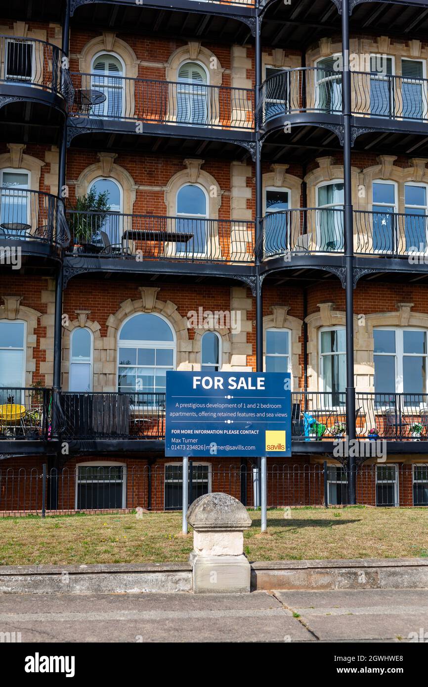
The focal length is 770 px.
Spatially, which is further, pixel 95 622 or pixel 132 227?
pixel 132 227

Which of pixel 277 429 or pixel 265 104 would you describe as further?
pixel 265 104

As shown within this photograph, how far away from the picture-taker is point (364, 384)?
59.1ft

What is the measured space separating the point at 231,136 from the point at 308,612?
1271cm

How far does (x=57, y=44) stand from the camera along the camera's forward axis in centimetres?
1814

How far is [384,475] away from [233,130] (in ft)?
29.2

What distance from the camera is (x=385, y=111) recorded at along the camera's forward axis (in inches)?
746

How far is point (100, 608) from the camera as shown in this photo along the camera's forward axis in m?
7.32

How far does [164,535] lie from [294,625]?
377 cm

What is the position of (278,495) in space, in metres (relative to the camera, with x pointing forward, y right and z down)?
(17.67, 1.47, 3.51)

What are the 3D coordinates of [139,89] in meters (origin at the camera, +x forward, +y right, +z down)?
(18.34, -1.79, -6.07)

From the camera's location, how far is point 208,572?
26.3 feet

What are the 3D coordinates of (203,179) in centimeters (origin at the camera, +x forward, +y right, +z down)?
(1877, -26, -401)

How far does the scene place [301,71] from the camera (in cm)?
1930

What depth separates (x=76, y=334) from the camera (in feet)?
57.8

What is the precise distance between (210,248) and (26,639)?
1285cm

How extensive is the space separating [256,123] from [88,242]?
4895mm

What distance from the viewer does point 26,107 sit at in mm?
16359

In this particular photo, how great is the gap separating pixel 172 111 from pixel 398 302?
713cm

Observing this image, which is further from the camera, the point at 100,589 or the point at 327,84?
the point at 327,84
